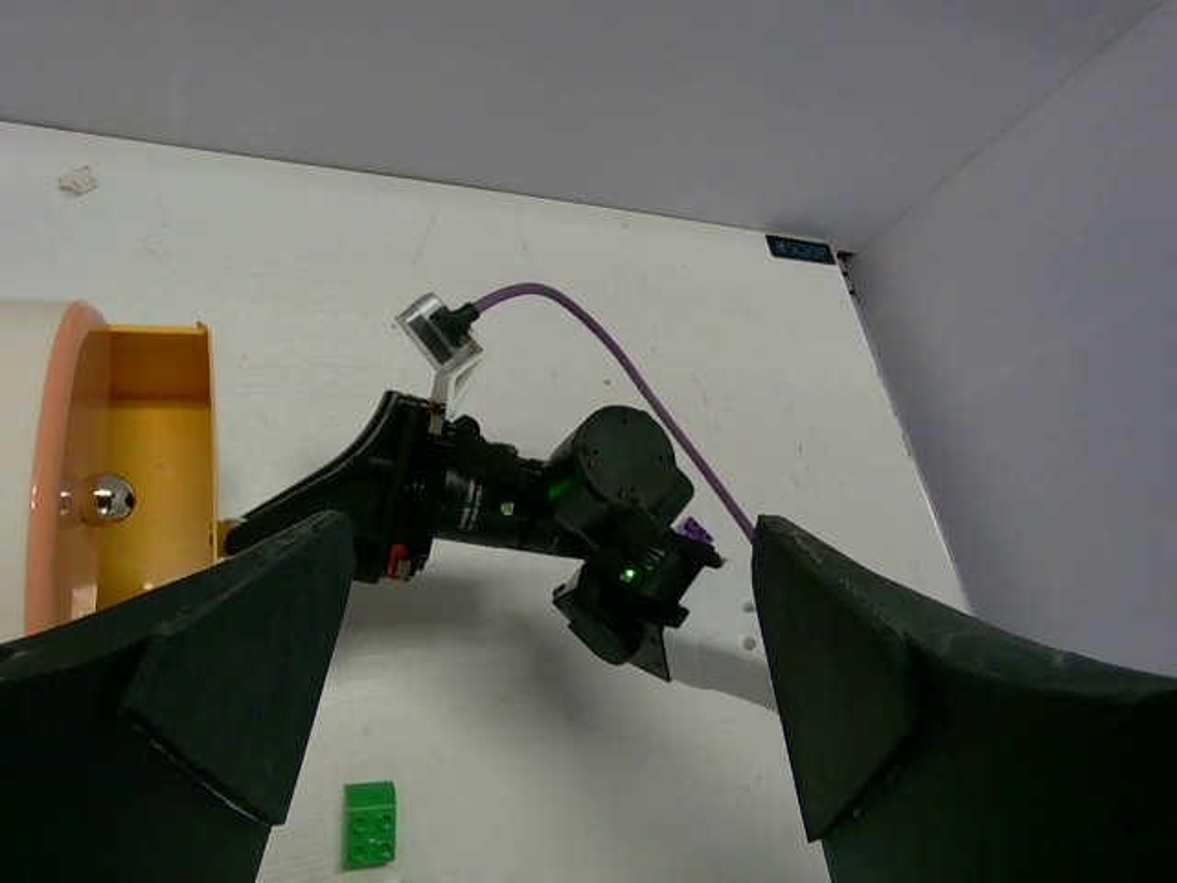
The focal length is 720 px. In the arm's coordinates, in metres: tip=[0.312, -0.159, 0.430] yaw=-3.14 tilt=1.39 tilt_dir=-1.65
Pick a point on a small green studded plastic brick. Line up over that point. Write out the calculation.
Small green studded plastic brick: pixel (370, 801)
Going straight down, the gripper lands at: (299, 733)
Gap right in the image ≈ 0.051 m
Gap up in the image ≈ -0.040 m
Image right, in the arm's axes = (cos(yaw), sin(yaw)) = (cos(-3.14), sin(-3.14)) = (-1.000, -0.002)
Image up, in the arm's axes = (-sin(yaw), cos(yaw)) = (0.002, -1.000)
Move = gap right × image right + gap up × image up = 0.051 × (-1.000, -0.002) + (-0.040) × (0.002, -1.000) = (-0.051, 0.040) m
New position = tip + move = (0.312, -0.159) + (-0.051, 0.040) = (0.261, -0.119) m
Length of the move = √((-0.051)² + 0.040²) = 0.065 m
Already lined up (within 0.02 m)? 0.065 ≥ 0.02, so no
